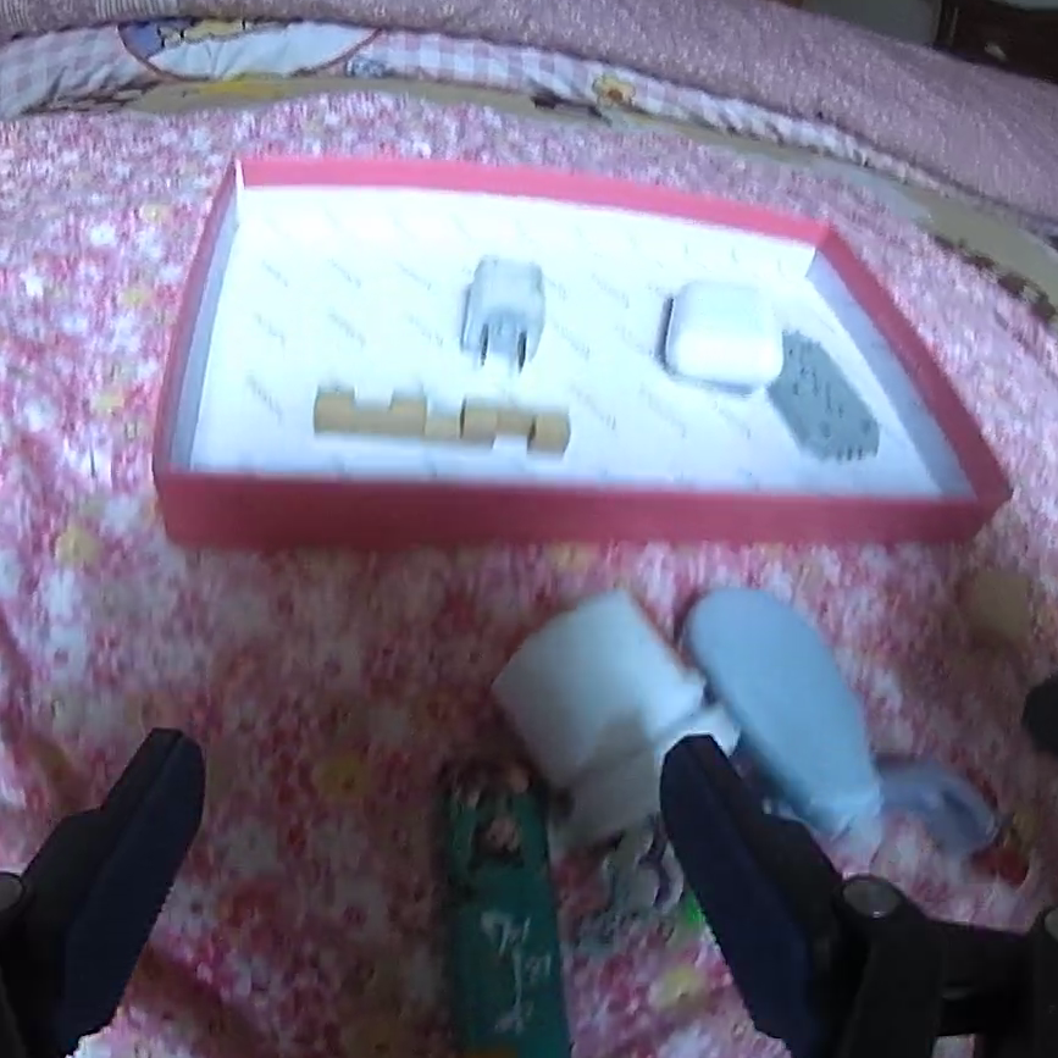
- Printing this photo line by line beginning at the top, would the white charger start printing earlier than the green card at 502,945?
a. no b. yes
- b.
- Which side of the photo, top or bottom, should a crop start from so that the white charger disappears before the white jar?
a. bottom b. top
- b.
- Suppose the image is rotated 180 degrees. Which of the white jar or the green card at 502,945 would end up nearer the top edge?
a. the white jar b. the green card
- b.
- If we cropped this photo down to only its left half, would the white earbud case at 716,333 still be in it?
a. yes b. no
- b.
